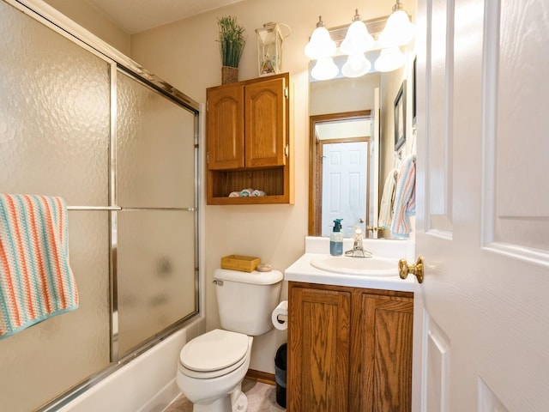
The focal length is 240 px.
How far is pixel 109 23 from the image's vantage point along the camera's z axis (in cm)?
183

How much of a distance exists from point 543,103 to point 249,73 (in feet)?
5.77

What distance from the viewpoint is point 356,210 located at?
1485 mm

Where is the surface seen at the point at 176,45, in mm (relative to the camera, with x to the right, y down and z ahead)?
(-771, -1263, 1879)

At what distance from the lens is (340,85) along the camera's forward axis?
151cm

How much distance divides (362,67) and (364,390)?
1.70 meters

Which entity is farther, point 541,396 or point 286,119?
point 286,119

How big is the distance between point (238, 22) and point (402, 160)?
1.50 m

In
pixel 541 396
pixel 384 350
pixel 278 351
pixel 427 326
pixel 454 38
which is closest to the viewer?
pixel 541 396

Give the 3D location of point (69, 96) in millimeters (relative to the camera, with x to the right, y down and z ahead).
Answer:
(-900, -481, 1053)

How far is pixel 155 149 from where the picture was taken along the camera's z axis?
4.93 feet

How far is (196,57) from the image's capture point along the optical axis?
71.9 inches

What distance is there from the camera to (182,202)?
66.7 inches

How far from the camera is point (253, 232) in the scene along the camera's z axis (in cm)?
169

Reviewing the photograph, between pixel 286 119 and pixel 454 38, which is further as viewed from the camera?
pixel 286 119

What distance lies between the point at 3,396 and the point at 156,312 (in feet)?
2.16

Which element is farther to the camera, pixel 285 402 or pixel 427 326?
pixel 285 402

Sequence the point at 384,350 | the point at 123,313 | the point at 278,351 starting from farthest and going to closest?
the point at 278,351 → the point at 123,313 → the point at 384,350

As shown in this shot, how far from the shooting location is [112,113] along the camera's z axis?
1.22 meters

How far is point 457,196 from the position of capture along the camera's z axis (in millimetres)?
420

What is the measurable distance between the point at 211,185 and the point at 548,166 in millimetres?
1607

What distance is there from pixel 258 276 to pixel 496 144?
133cm

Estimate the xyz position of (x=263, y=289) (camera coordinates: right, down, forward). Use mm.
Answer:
(-66, 518, 1480)
